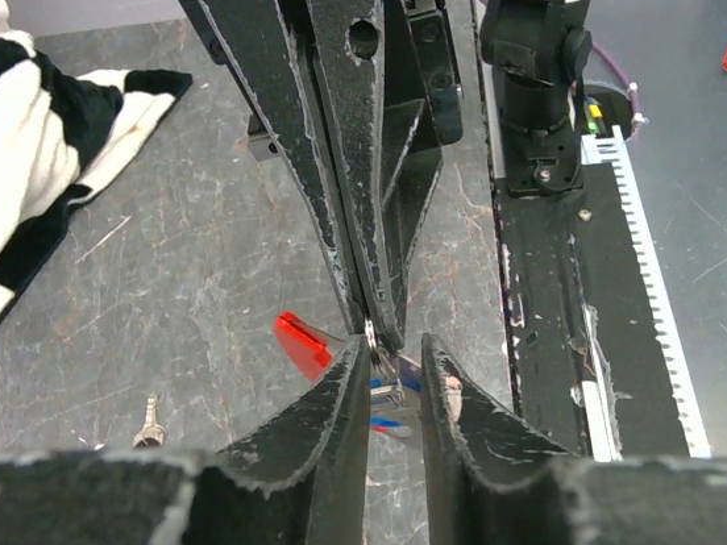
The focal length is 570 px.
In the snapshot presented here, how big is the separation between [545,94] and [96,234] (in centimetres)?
46.2

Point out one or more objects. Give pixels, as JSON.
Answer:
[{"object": "thin metal keyring", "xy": [374, 340]}]

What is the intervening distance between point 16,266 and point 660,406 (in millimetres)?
586

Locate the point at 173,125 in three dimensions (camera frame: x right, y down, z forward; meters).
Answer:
(-0.217, -0.169, 0.669)

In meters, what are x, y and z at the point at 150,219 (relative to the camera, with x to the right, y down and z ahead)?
(-0.215, -0.054, 0.594)

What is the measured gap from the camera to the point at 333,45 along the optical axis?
141mm

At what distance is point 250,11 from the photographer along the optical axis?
14.2cm

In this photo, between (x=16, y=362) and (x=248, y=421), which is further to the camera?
(x=16, y=362)

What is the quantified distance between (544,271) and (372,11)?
14.88 inches

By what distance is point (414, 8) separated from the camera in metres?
0.168

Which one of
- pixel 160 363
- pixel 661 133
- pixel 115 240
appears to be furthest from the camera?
pixel 115 240

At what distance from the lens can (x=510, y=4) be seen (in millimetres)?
449

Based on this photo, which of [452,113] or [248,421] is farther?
[248,421]

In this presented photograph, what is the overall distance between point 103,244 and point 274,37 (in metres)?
0.504

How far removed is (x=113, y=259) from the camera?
1.880 ft

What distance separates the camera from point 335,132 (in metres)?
0.146

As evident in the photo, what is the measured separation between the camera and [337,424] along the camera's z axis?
0.297ft

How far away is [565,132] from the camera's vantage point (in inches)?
21.43
